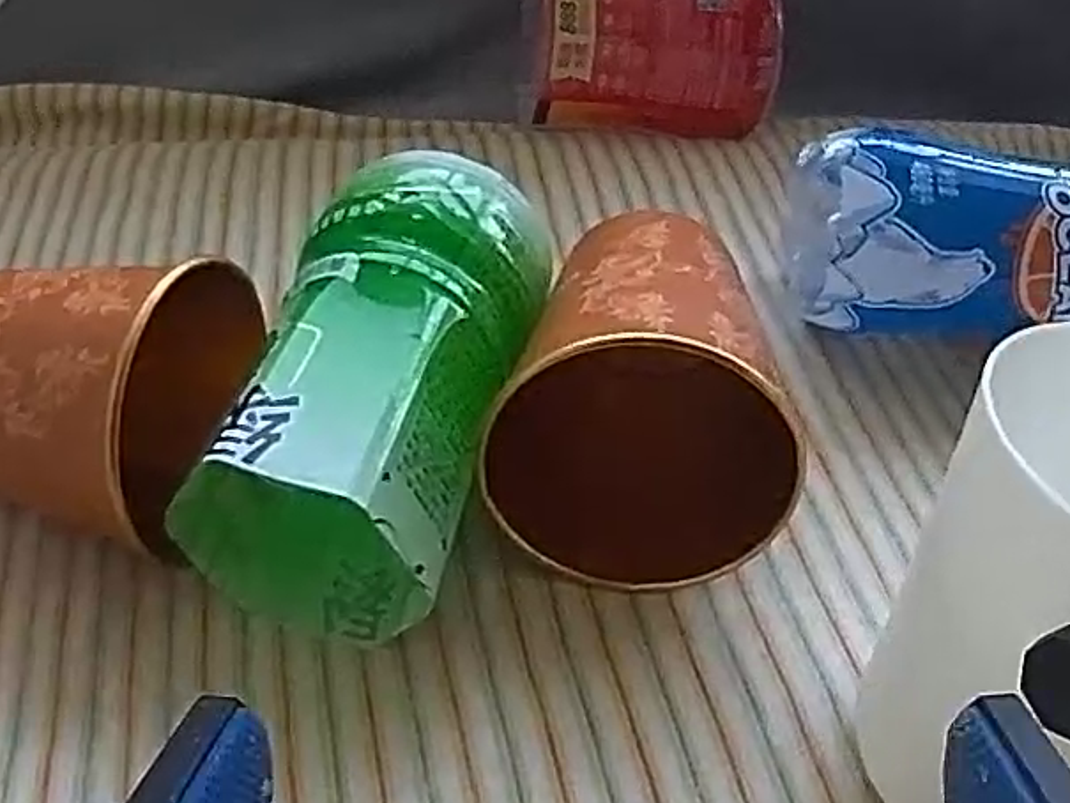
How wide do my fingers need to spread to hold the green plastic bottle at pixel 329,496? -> approximately 51 millimeters
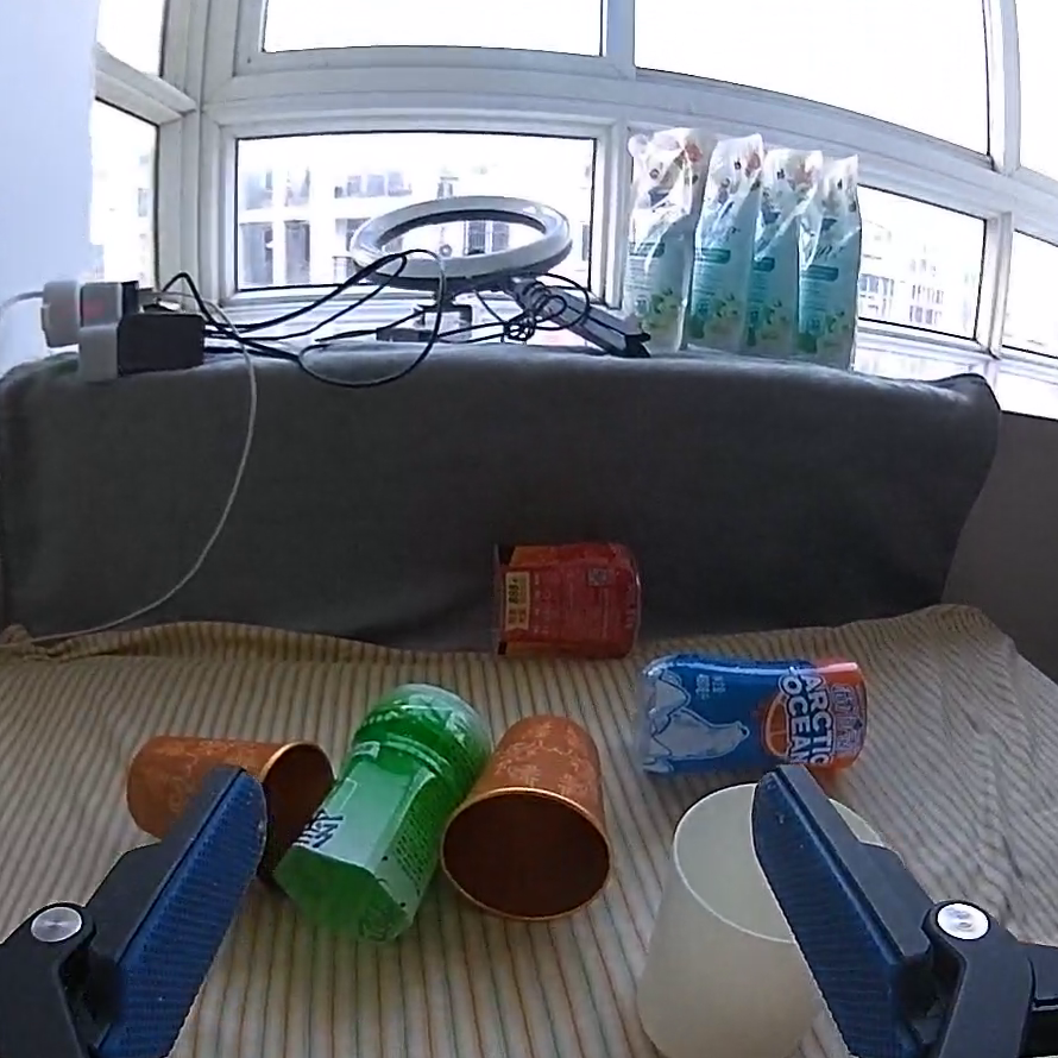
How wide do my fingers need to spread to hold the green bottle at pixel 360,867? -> approximately 51 millimeters
